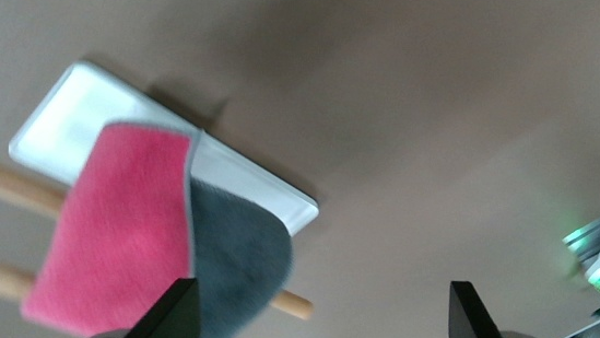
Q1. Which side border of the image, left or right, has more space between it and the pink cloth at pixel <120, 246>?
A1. right

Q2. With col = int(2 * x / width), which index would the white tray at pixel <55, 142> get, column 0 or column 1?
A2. column 0

